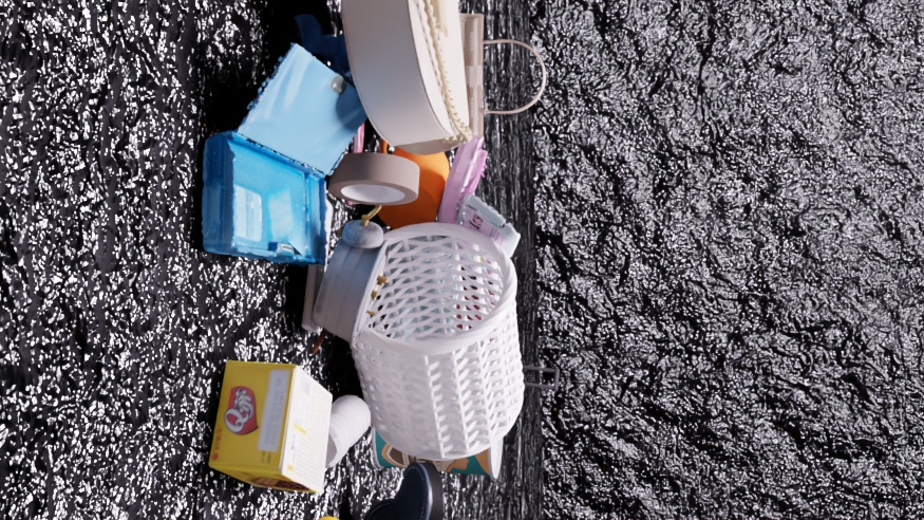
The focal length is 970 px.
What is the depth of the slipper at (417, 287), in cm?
123.3
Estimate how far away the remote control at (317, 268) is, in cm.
95.5
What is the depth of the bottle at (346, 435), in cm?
97.2
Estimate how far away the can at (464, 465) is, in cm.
119.7
